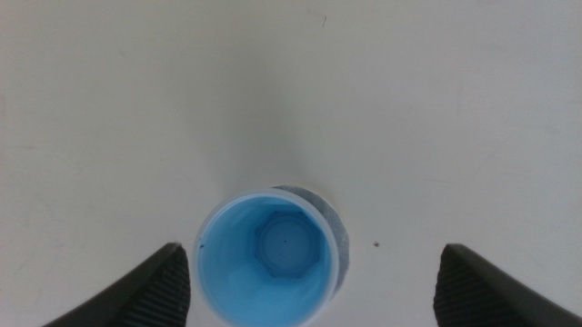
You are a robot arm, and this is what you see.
[request] What side-to-side motion aligns the claw with the empty cup seen at (270, 259)?
[reply] Roughly 2.1 cm to the left for the empty cup seen at (270, 259).
[request] How far does the arm still need to advance before the fingertips are even with the empty cup seen at (270, 259)?
[reply] Still 13.7 cm.
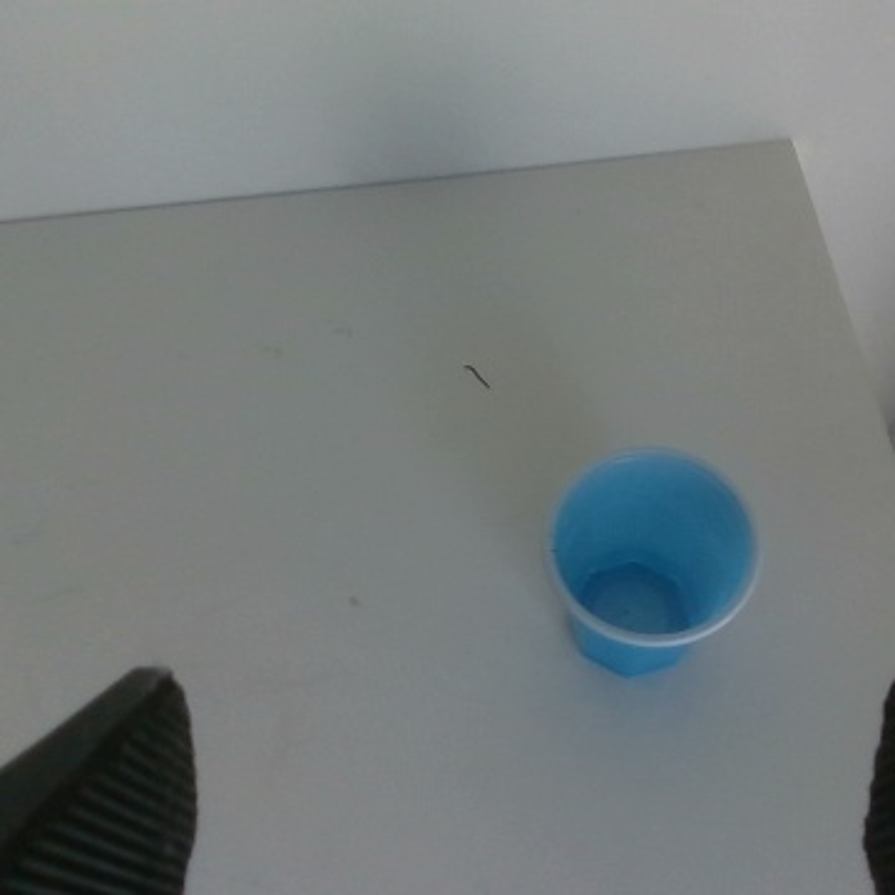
[request] What side-to-side motion aligns the claw with the cup seen at (655, 560)?
[reply] Roughly 6.2 cm to the right for the cup seen at (655, 560).
[request] How far does the arm still need to advance before the fingertips are even with the cup seen at (655, 560)?
[reply] Still 29.9 cm.
